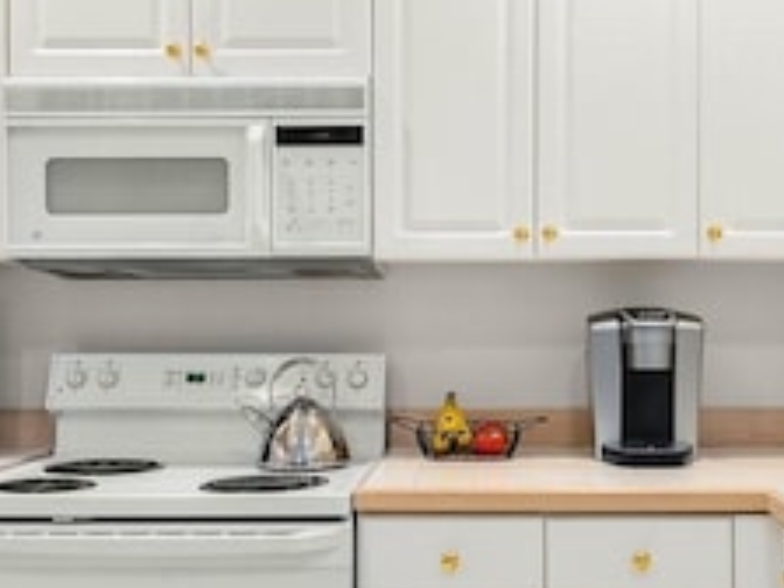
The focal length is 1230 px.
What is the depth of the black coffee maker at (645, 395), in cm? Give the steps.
Edges: (645, 306), (645, 465)
Real size: about 34.8 cm
Size in pixels = 465 - 306 = 159 px
Depth = focal length * real size / size in pixels = 1230 * 34.8 / 159 = 269.2 cm
